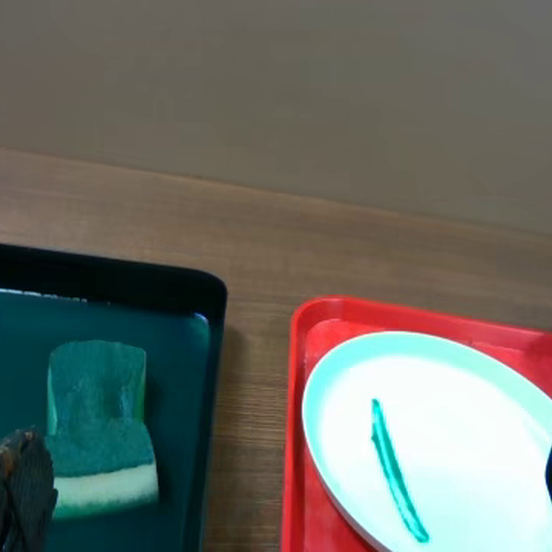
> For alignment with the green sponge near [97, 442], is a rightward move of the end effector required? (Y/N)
N
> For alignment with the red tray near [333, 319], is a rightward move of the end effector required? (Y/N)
Y
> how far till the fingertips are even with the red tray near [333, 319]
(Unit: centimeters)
27.6
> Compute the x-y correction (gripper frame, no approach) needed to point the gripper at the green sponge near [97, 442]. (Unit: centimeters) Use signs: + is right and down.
(-9.6, 10.1)
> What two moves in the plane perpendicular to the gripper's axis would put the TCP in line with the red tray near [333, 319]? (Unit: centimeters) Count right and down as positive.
(2.6, 13.6)
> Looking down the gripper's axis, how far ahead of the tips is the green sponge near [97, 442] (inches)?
4.2
